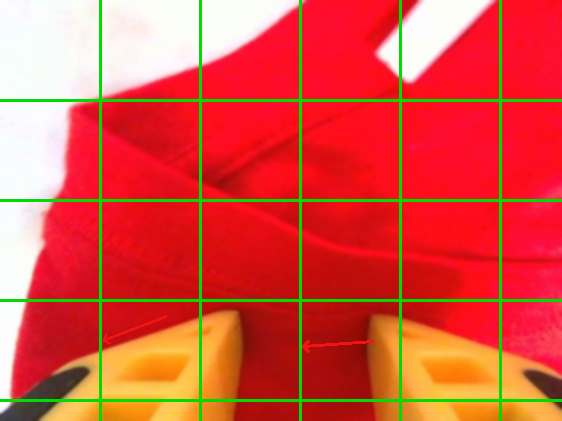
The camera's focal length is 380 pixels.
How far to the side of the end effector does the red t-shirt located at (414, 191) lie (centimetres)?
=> right 2.6
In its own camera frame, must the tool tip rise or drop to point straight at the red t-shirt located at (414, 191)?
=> up
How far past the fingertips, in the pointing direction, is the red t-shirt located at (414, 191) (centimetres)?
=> 1.3
